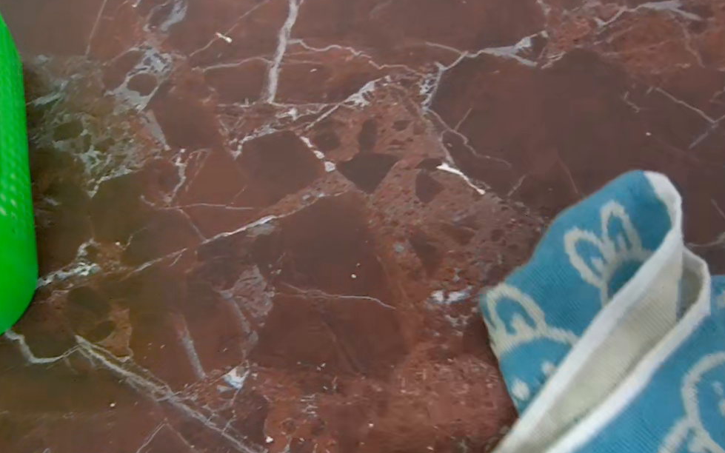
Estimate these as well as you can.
Q1. Distance from the towel @ (703, 438) to the surface at (488, 388)?
A1. 0.076 m.

Q2. Of the towel @ (703, 438) and the surface at (615, 86), which one is farther from the camera?
A2. The surface at (615, 86).

Q3. Report the depth value at the surface at (717, 79).
A3. 0.313 m.

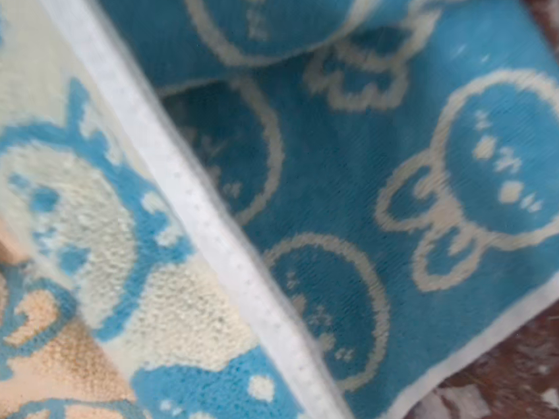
Q4. Distance from the surface at (70, 336) to the surface at (250, 27)?
A4. 0.102 m.

Q5. Of the surface at (70, 336) and the surface at (166, 410), which one is farther from the camera?
A5. The surface at (70, 336).

Q6. Report the depth value at the surface at (250, 27).
A6. 0.122 m.

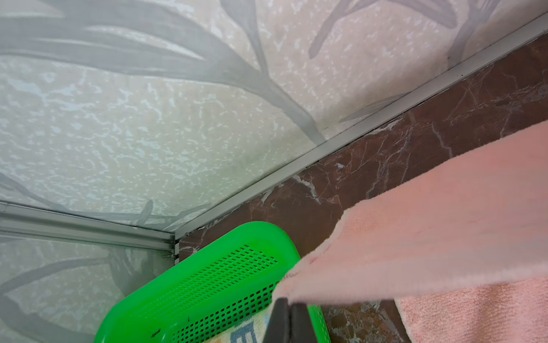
Q7. Distance from the surface at (317, 318) to the surface at (87, 127)?
A7. 0.323 m.

Q8. Of the surface at (93, 240) and the surface at (531, 329), which one is farther from the camera?
A8. The surface at (93, 240).

Q9. Report the depth value at the surface at (87, 127).
A9. 0.304 m.

